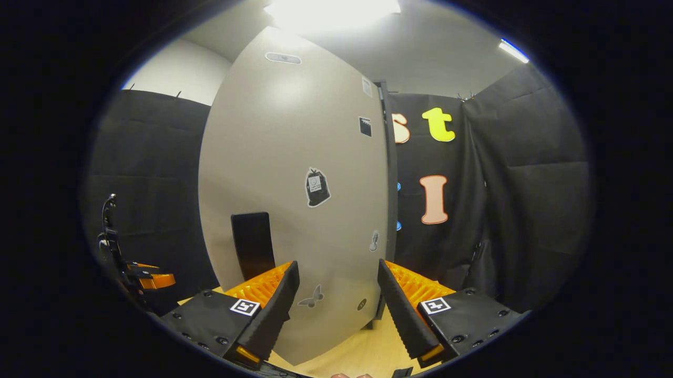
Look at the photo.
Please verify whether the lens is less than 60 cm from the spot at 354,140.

Yes.

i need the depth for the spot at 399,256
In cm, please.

Maybe 87.4 cm.

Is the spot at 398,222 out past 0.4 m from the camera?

Yes.

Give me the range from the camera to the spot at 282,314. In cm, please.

Roughly 8.4 cm from the viewpoint.

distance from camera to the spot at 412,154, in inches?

35.1 in, roughly.

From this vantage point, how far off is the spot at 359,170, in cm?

Around 29.0 cm.

